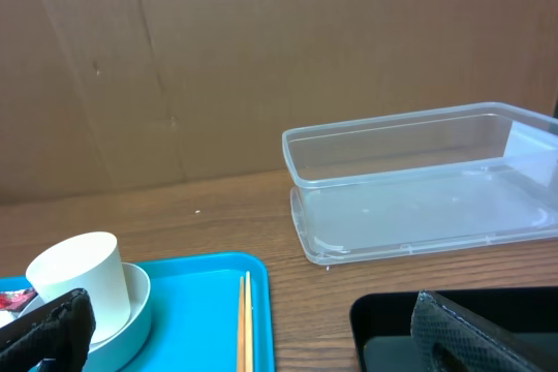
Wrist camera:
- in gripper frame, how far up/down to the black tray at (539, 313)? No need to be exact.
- Down 12 centimeters
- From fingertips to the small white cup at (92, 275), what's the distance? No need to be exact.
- Approx. 23 centimeters
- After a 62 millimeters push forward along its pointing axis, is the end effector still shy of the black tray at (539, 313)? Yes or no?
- Yes
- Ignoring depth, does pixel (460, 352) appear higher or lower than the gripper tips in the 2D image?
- Lower
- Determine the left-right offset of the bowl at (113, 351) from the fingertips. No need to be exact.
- Left 11 centimeters
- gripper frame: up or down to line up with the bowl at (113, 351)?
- Down
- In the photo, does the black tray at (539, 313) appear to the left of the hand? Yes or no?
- No
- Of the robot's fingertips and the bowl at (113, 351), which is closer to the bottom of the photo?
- The bowl at (113, 351)
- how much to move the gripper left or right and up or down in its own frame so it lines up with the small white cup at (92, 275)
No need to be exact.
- Left 13 centimeters / down 11 centimeters
